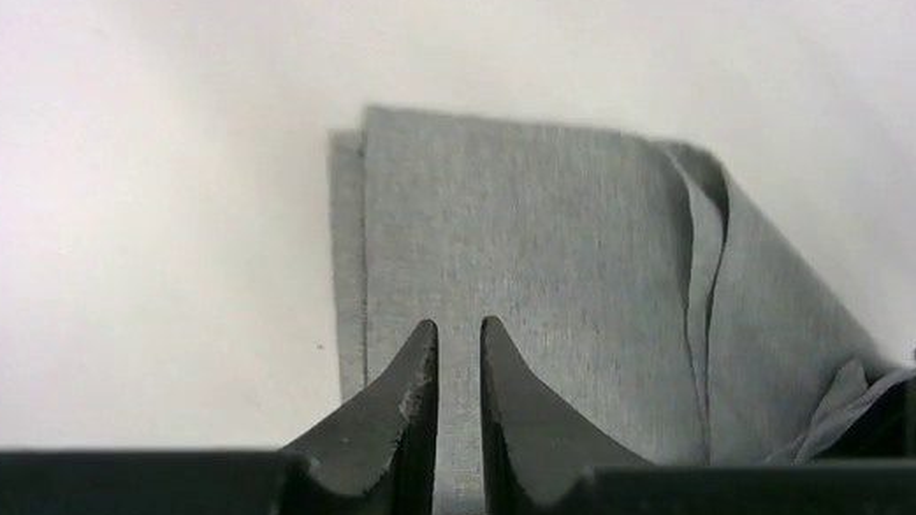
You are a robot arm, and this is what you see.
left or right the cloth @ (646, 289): right
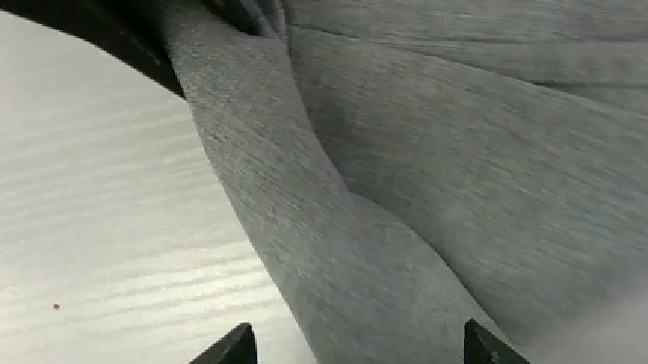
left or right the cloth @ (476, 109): right
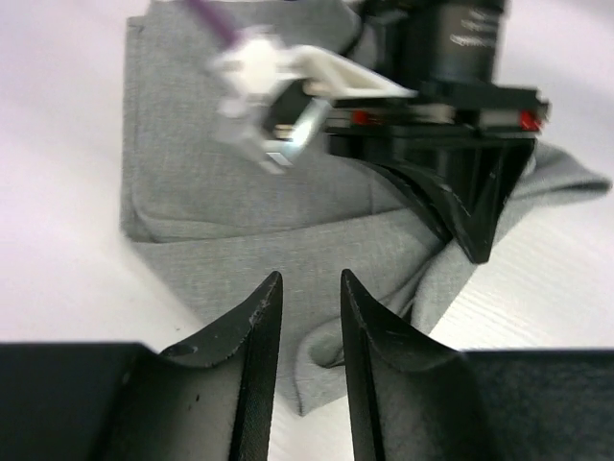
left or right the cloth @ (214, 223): left
